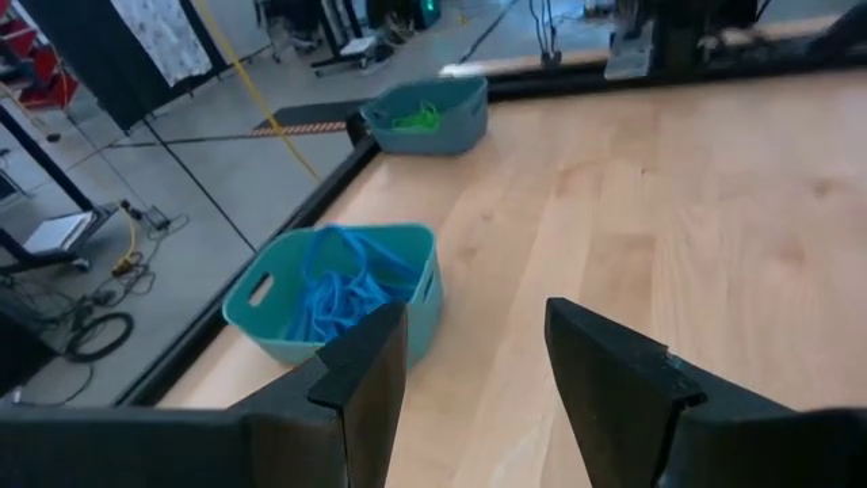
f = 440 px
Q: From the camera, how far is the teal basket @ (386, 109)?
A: The camera is 24.0 inches from the teal basket @ (386, 109).
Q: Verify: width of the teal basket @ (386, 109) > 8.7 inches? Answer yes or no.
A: no
